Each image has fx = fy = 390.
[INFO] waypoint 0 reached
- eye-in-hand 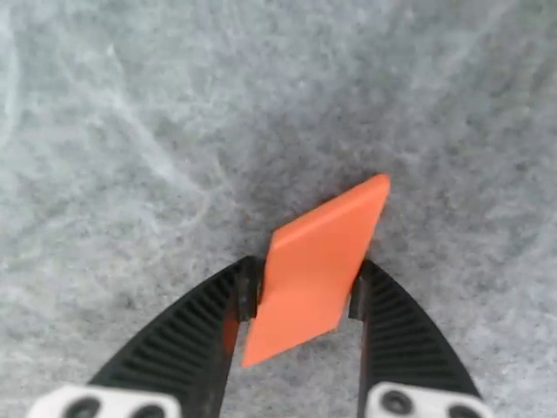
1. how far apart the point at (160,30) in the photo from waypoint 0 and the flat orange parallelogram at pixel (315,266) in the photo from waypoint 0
about 2.8 inches
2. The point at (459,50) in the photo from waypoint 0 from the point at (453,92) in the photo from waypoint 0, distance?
about 0.4 inches
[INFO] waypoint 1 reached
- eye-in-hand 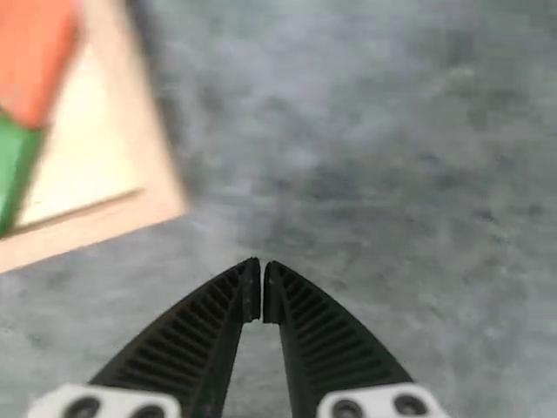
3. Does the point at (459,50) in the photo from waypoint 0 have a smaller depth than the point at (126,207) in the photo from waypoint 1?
yes
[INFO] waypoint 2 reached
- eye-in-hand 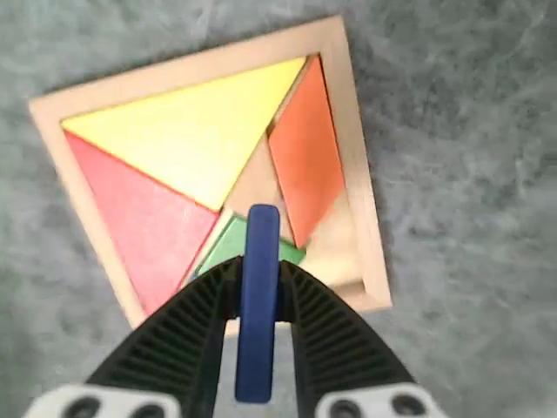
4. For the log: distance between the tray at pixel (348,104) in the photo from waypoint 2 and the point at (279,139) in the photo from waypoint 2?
about 1.2 inches
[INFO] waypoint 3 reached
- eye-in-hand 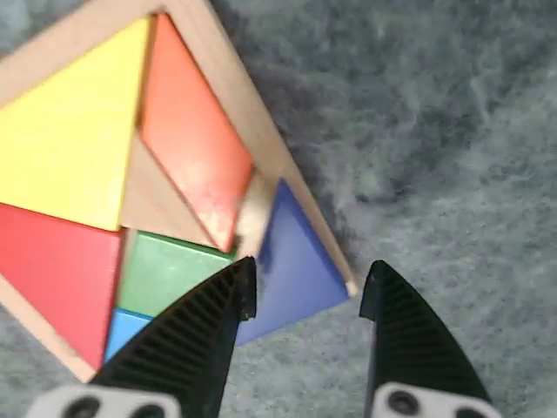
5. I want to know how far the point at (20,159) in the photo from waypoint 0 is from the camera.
about 4.3 inches
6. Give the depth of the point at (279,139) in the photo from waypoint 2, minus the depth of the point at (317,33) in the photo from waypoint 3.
1.4 inches
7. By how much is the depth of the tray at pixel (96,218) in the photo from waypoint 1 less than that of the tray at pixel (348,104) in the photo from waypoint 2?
1.1 inches
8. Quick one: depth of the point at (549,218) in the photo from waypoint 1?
about 5.2 inches
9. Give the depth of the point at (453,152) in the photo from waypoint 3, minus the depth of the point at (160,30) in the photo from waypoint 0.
1.5 inches
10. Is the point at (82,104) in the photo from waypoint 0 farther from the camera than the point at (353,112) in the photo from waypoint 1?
no
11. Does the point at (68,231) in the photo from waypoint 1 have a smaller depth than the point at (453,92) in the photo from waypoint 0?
no
